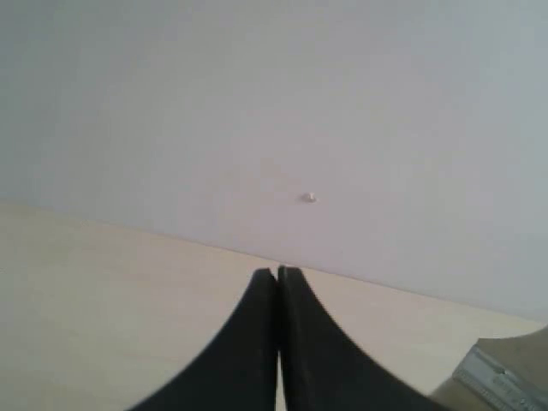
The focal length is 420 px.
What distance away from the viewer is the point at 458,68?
60.7 centimetres

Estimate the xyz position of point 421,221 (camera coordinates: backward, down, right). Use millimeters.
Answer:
(-688, 57, 243)

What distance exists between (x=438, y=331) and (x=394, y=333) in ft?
0.298

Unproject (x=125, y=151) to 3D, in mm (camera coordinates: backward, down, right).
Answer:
(-634, -53, -220)

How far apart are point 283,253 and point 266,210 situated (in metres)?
0.083

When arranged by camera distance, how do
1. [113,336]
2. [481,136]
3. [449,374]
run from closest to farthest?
1. [113,336]
2. [449,374]
3. [481,136]

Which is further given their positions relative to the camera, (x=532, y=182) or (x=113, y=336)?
(x=532, y=182)

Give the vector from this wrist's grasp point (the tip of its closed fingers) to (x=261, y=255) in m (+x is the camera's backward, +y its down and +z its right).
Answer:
(-0.582, 0.083, -0.020)

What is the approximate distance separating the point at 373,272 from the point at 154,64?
48.0 centimetres

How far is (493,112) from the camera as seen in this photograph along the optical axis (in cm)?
63.1

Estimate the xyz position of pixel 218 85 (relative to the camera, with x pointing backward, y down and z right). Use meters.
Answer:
(-0.605, -0.145, -0.077)

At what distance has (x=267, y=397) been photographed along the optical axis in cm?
6.3

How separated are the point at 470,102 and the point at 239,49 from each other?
346 millimetres

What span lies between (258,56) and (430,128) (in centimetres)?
27.7

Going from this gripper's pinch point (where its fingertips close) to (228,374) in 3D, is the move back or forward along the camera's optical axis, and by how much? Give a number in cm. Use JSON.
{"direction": "back", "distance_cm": 5.1}

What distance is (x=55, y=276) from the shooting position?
0.509m

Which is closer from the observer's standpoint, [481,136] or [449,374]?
[449,374]

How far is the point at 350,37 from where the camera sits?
0.588m

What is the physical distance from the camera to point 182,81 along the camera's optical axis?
23.69 inches

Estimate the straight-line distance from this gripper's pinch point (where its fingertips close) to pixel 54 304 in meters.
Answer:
0.430

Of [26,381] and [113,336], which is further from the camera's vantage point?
[113,336]

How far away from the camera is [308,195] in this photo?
0.667 metres

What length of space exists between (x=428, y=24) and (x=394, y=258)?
36.6 cm

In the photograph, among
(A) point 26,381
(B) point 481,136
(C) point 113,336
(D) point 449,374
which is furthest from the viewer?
(B) point 481,136

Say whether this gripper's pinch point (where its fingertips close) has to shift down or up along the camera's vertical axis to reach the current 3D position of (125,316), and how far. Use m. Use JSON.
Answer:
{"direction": "down", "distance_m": 0.114}

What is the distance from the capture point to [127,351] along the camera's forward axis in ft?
1.406

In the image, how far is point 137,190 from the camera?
656 mm
